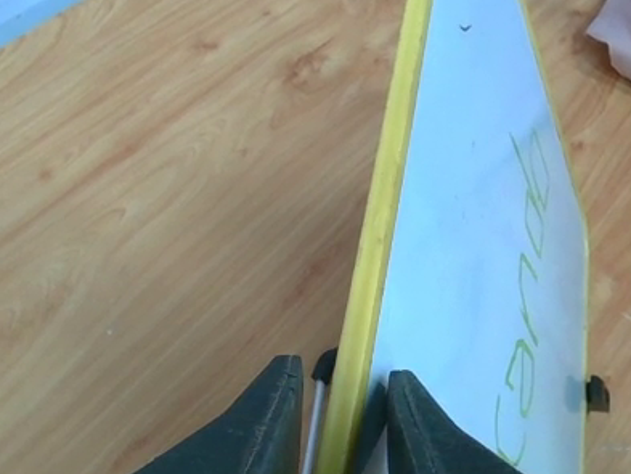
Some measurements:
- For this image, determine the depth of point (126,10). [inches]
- 20.2 in.
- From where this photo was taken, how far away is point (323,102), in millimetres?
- 496 mm.
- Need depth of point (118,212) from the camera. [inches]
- 16.9 in.
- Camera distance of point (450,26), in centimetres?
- 20.6 cm.
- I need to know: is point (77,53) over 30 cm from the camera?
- Yes.
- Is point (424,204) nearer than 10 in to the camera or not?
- Yes.
